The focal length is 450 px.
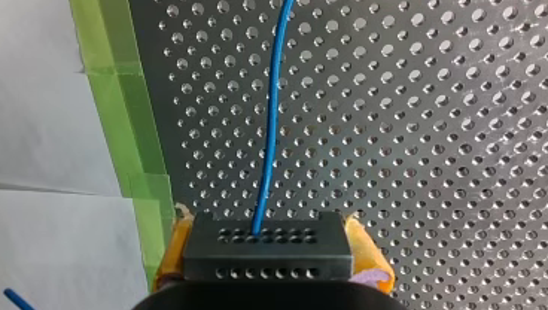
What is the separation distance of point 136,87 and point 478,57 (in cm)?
26.6

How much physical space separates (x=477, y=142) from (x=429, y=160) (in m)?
0.037

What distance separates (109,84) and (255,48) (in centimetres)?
13.0

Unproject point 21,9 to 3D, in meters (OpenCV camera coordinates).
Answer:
(-0.205, -0.118, 0.364)

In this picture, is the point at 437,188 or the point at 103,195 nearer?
the point at 437,188

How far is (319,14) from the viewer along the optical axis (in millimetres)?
333

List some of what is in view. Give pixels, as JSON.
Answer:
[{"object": "black connector", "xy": [267, 264]}]

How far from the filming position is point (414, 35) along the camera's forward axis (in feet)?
1.083

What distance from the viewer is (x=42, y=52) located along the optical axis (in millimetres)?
376

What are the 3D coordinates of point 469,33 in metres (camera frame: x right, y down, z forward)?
(0.137, -0.085, 0.325)

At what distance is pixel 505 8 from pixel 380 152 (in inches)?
5.21

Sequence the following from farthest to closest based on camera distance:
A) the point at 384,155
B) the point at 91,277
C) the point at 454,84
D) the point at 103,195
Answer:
the point at 91,277
the point at 103,195
the point at 384,155
the point at 454,84

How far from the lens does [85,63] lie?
37.4cm

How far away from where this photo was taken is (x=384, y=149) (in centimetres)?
36.9

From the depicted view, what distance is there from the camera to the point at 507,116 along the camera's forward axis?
346 mm

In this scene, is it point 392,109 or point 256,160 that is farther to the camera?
point 256,160

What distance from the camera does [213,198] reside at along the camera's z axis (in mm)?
412

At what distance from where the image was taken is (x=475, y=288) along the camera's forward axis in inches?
16.28
